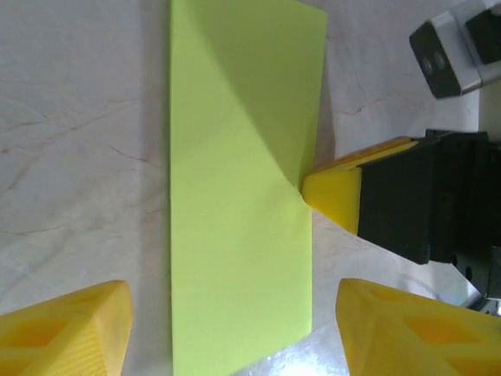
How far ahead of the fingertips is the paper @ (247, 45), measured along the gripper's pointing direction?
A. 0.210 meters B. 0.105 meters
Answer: B
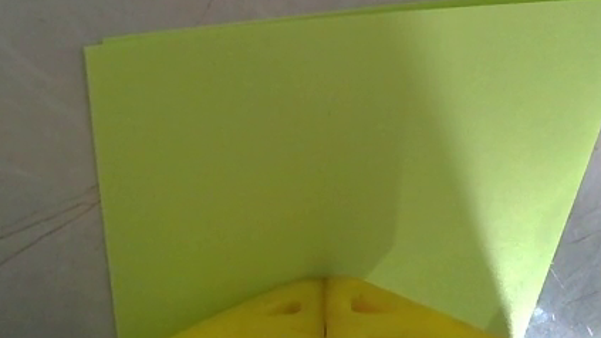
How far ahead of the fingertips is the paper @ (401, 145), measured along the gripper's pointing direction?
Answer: 0.006 meters
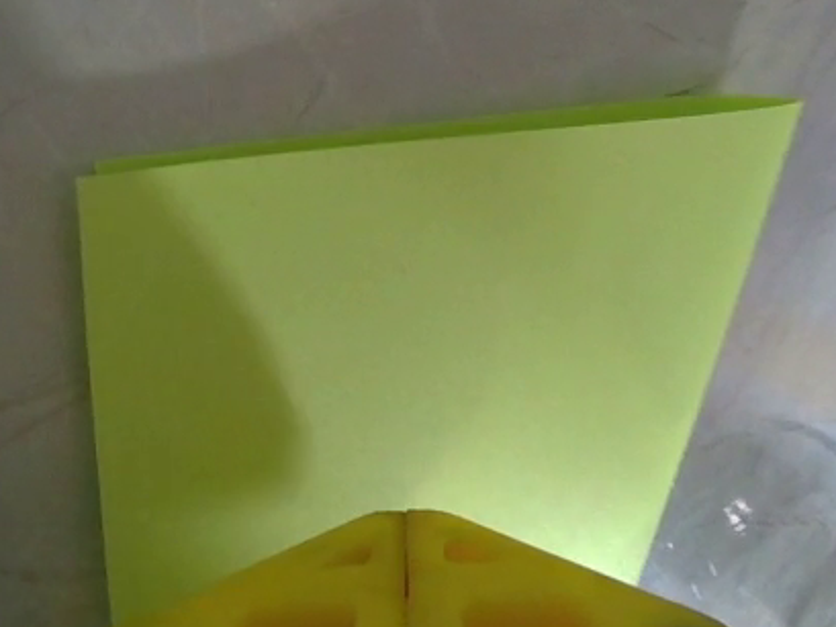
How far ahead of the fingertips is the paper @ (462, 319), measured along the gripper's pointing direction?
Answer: 0.011 meters
